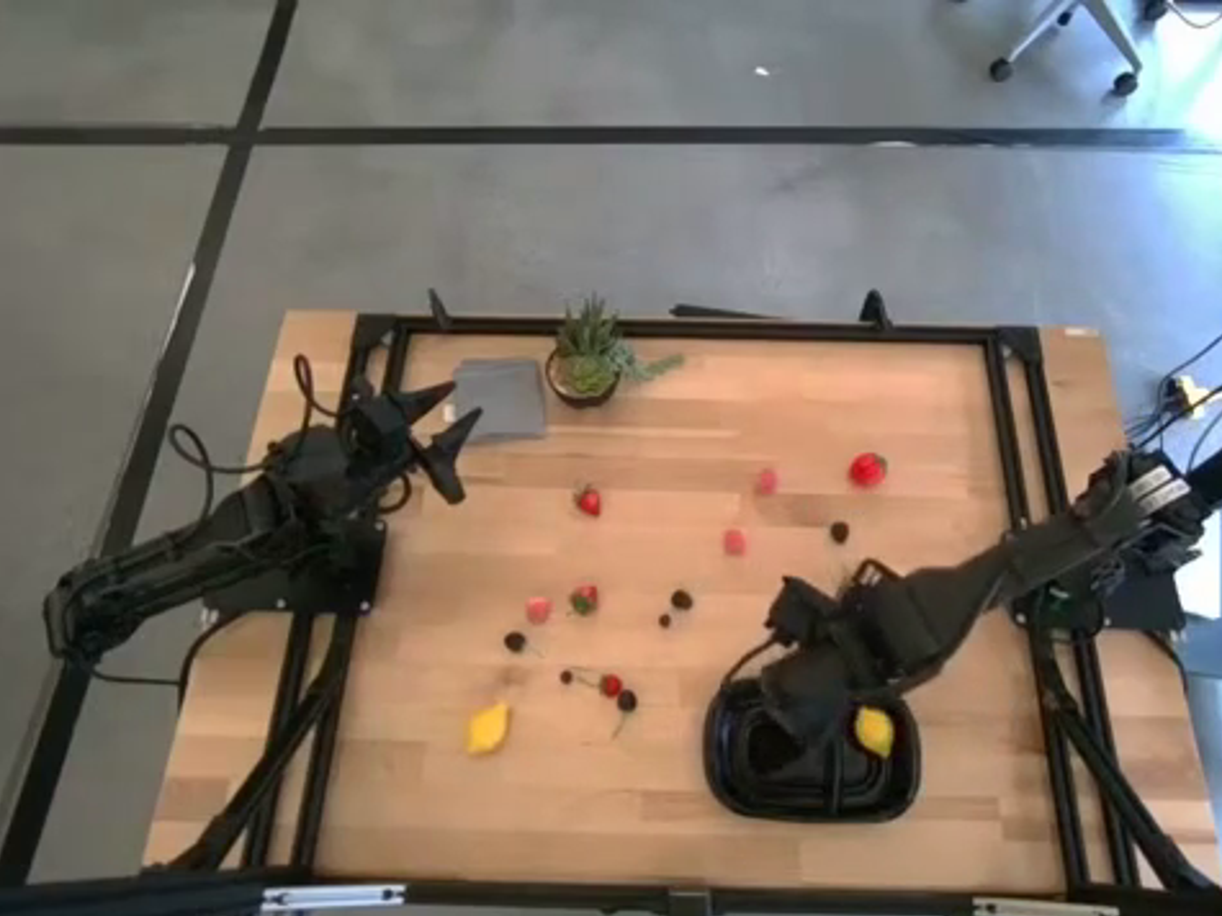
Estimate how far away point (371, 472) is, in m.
0.878
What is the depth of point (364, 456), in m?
0.886
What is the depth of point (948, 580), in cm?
62.2
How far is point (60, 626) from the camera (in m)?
0.865
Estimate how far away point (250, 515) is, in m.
0.849
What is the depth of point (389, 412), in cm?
85.6
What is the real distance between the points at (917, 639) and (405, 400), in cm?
61.6
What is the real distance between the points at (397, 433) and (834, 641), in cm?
49.8
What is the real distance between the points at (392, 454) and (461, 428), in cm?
8.5
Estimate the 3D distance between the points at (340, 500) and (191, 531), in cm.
15.3
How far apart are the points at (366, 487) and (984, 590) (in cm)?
63.2
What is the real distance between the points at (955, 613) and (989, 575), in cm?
4.1
